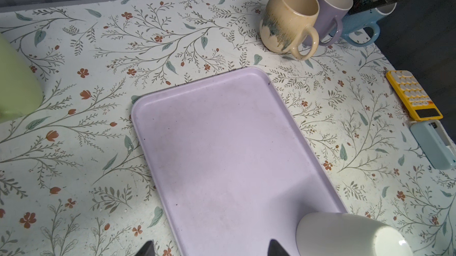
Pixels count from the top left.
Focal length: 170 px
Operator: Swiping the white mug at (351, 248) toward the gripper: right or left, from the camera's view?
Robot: Left
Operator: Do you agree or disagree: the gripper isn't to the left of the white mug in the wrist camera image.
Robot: Disagree
